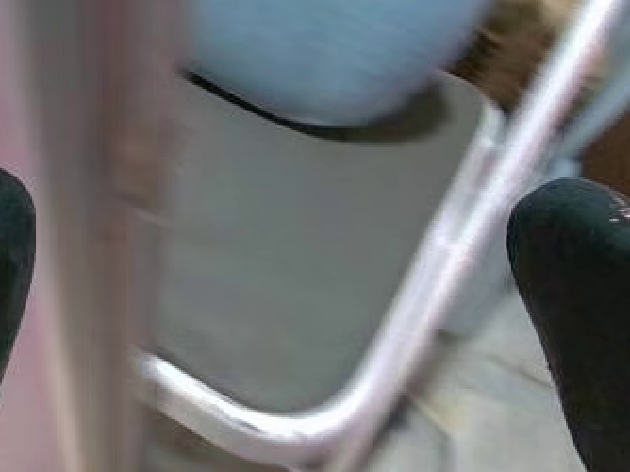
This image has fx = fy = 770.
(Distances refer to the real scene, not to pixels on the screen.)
How far do you reckon point (434, 0) is from point (364, 280)?
=> About 0.183 m.
From where the camera sits, does point (19, 310) lie nearer than point (297, 6)?
=> Yes.
Please report the distance between the lens and point (266, 303).
=> About 0.482 m.
